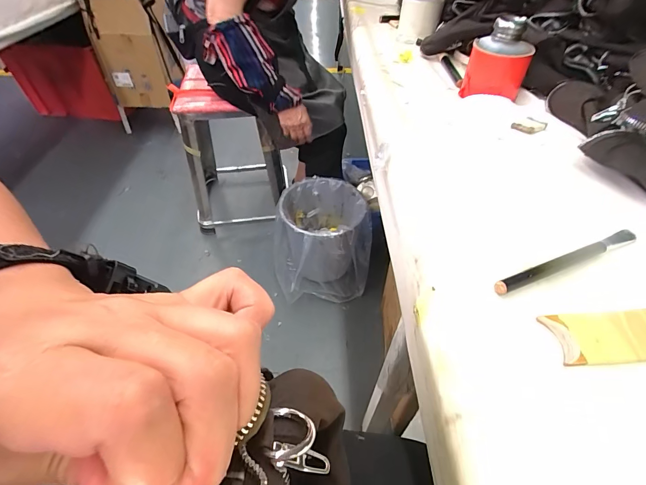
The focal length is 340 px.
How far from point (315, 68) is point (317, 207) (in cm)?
47.9

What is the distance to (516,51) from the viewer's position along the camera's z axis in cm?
46.0

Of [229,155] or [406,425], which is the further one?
[229,155]

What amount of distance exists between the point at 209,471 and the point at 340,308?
108.0cm

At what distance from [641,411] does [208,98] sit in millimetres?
1179

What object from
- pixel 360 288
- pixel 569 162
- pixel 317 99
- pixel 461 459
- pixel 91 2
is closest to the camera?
pixel 461 459

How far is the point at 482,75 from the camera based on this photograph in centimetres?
48.5

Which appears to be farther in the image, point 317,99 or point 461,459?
point 317,99

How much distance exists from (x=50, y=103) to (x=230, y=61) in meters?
2.054

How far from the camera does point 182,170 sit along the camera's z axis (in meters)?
2.033

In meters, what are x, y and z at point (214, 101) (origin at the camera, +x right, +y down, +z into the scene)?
(-0.343, -0.443, 1.081)

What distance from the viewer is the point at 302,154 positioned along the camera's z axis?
4.389 ft

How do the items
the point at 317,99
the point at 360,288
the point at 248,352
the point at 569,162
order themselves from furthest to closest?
the point at 360,288, the point at 317,99, the point at 569,162, the point at 248,352

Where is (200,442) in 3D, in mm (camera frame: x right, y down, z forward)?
(-34, 55, 96)

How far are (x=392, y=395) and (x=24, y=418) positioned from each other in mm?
363

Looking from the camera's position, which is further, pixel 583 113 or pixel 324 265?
pixel 324 265

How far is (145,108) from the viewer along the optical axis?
1936 mm

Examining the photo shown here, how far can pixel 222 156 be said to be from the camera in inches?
79.48

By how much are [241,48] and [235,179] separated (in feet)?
3.192

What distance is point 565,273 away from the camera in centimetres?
26.5

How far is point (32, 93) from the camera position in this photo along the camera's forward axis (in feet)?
7.023

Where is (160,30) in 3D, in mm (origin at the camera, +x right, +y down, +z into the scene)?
(-821, -1072, 1738)

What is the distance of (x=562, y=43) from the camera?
0.505 meters
